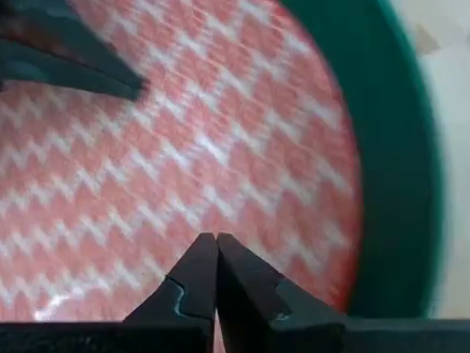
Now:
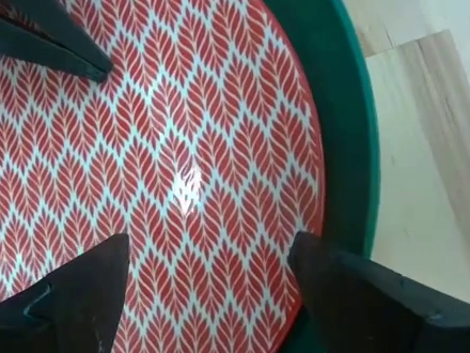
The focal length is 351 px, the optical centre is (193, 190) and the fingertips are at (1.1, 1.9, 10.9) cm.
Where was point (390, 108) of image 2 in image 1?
[463, 106]
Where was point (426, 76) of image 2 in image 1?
out of view
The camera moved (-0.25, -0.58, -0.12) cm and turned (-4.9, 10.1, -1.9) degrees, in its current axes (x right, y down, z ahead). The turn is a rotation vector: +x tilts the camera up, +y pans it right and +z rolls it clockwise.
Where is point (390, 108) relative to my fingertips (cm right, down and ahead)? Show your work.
Match in image 1: (463, 106)
Lens distortion: small
With the camera's turn undone = (463, 106) rotated by (4.9, -10.1, 1.9) degrees = (383, 92)
Shift in y = 92 - 108 = -16 px
Pixels from centre = 92 - 190 = -98 px
Depth = (focal length * move down - pixels from centre * move ahead) / shift = (351 * (-0.58) - (-98) * (-0.12)) / (-16) = (-203.58 - 11.76) / (-16) = -215.34 / (-16) = 13.5 cm
Right of the camera = (x - centre x) * depth / focal length = (390 - 193) * 13.5 / 351 = 7.6 cm
Down from the camera = (y - centre y) * depth / focal length = (108 - 190) * 13.5 / 351 = -3.2 cm
Offset = (right, down, depth) - fingertips = (7.6, -3.2, 13.5) - (1.1, 1.9, 10.9) = (6.5, -5.1, 2.6) cm
If I closed now, would that point be between the fingertips? no
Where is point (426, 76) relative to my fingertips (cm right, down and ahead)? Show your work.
Match in image 1: out of view, so can't triangulate
Depth ~ 12.3 cm
Right of the camera = (x - centre x) * depth / focal length = (426 - 193) * 12.3 / 351 = 8.2 cm
Down from the camera = (y - centre y) * depth / focal length = (76 - 190) * 12.3 / 351 = -4.0 cm
Offset = (right, down, depth) - fingertips = (8.2, -4.0, 12.3) - (1.1, 1.9, 10.9) = (7.1, -5.9, 1.4) cm
If I closed now, would that point be between the fingertips? no
